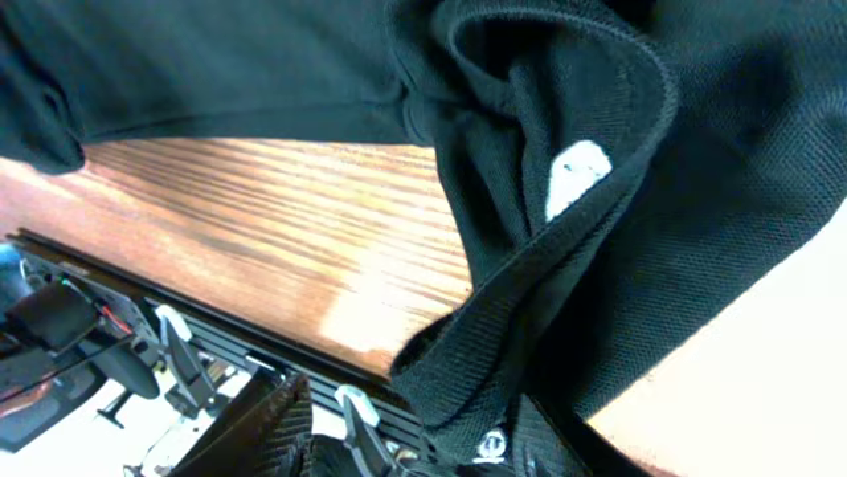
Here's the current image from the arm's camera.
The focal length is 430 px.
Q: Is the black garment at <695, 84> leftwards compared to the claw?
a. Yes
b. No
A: b. No
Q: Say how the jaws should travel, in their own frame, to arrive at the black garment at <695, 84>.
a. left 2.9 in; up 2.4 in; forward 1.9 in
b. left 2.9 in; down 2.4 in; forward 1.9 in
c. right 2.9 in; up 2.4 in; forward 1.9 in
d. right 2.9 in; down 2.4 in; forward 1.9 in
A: c. right 2.9 in; up 2.4 in; forward 1.9 in
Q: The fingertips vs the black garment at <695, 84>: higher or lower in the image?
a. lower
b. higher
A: a. lower
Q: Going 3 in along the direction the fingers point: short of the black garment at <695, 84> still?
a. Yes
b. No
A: b. No
